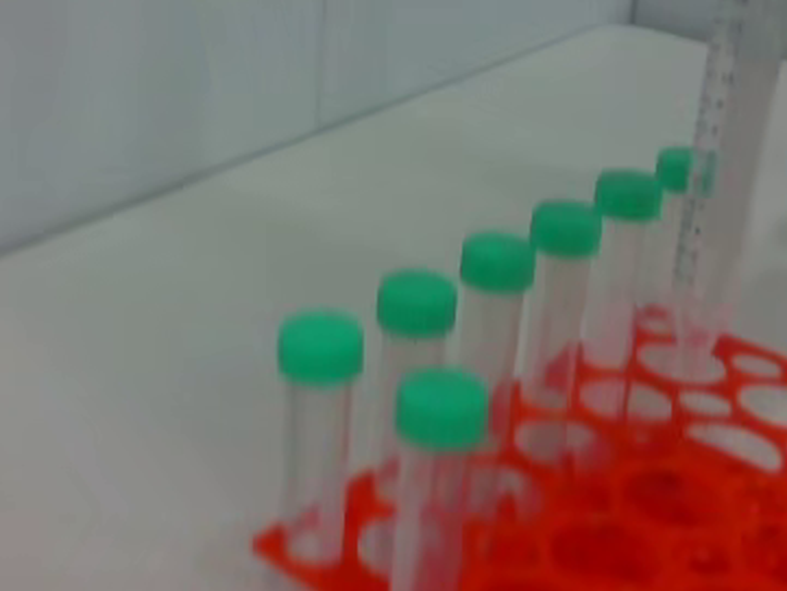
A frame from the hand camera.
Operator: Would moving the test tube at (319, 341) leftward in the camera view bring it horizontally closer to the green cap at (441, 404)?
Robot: no
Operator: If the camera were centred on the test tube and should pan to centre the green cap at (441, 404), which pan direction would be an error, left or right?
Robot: left
